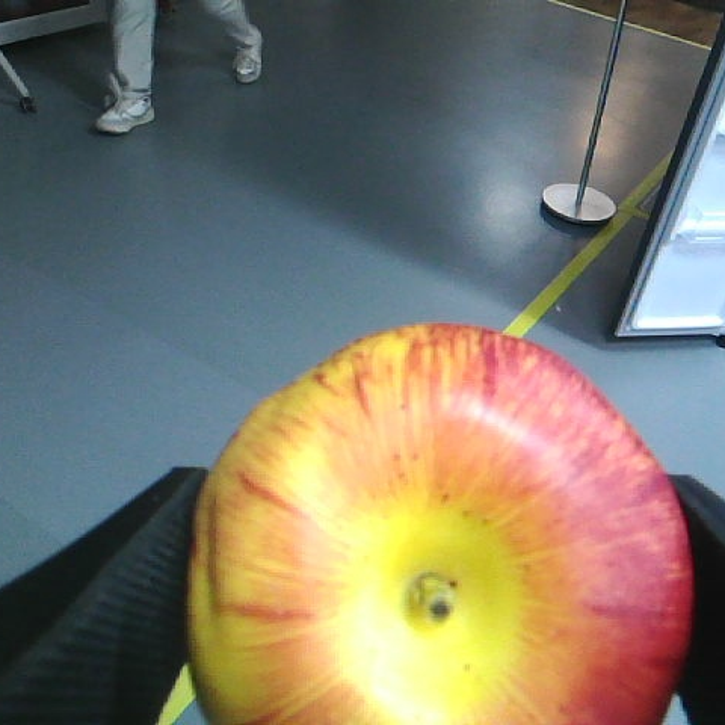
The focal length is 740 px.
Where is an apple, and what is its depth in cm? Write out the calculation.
Pixel: (440, 536)
Opposite edges: (195, 524), (683, 524)
Apparent size = 683 - 195 = 488 px
Physical size ~ 6.6 cm
Depth = focal length * physical size / apparent size = 740 * 6.6 / 488 = 10.0 cm
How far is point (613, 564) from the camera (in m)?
0.096
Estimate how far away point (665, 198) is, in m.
1.785
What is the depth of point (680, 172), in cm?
172.6
